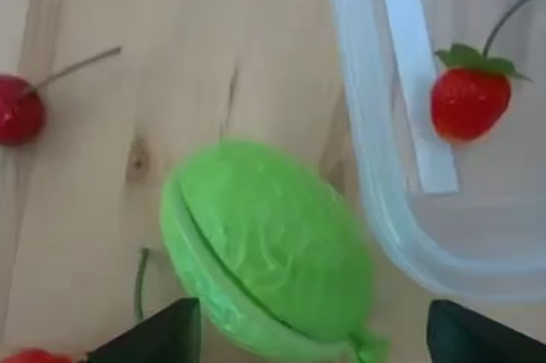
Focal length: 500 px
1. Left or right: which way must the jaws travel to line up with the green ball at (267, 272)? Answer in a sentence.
In this image, the green ball at (267, 272) sits on the gripper's left.
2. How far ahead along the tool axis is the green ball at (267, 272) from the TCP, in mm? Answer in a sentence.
In the gripper's forward direction, the gap from the tips to the green ball at (267, 272) measures 14 millimetres.
